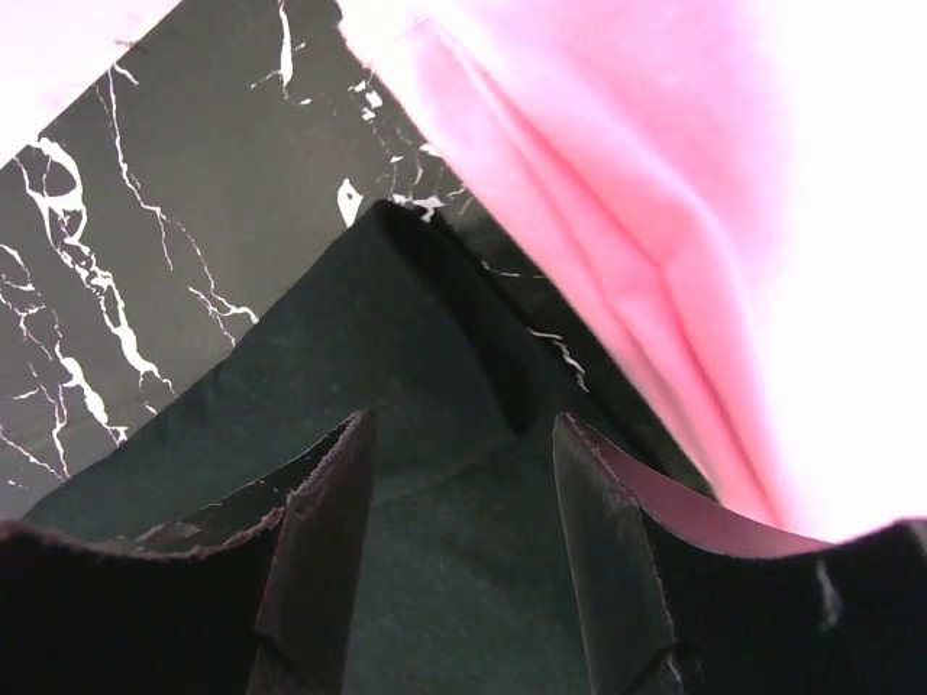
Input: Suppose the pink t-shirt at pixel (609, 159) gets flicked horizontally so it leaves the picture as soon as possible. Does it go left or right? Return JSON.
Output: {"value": "right"}
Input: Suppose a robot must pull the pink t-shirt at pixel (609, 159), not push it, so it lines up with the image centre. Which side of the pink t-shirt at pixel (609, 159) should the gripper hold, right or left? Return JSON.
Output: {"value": "left"}
